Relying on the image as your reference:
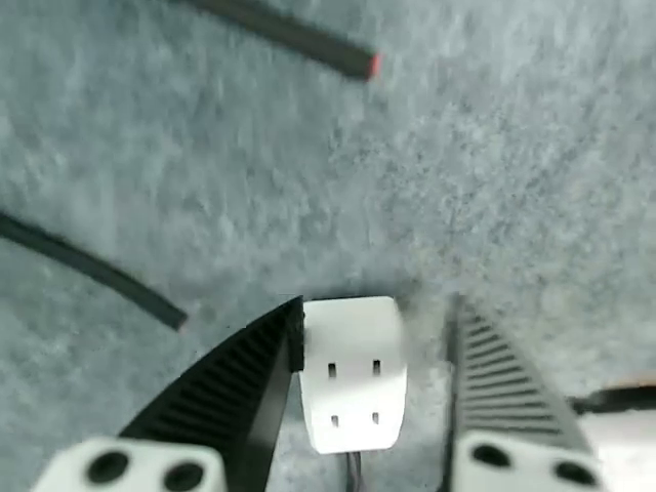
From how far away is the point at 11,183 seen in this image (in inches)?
4.71

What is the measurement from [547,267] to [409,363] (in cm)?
5.3

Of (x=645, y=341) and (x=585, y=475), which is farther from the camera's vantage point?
(x=645, y=341)

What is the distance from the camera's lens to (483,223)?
5.16 inches

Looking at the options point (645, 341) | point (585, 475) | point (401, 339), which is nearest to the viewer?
point (585, 475)

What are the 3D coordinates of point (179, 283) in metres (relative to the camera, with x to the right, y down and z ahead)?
(-0.043, 0.010, 0.136)

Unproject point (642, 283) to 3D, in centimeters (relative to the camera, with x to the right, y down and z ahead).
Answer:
(9.6, 1.1, 14.2)

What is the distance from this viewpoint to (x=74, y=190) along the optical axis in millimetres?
121

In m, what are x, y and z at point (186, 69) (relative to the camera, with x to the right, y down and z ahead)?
(-0.033, -0.042, 0.109)

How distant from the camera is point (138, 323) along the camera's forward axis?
0.14 metres

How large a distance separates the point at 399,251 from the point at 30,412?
135 millimetres

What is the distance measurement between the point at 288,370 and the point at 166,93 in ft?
0.25

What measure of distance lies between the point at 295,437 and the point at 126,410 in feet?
0.20

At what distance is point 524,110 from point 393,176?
0.118 ft

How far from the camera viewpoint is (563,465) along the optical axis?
0.235 feet

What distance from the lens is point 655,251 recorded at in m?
0.14

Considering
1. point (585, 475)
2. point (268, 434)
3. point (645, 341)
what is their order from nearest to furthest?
point (585, 475) → point (268, 434) → point (645, 341)

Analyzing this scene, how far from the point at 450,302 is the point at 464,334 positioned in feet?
0.11

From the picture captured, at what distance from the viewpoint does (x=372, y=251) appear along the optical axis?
0.13 m

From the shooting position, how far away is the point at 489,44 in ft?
0.36

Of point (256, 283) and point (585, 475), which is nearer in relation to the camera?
point (585, 475)

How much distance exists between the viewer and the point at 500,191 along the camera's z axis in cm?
12.7

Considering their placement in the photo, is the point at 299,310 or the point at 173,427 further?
the point at 299,310
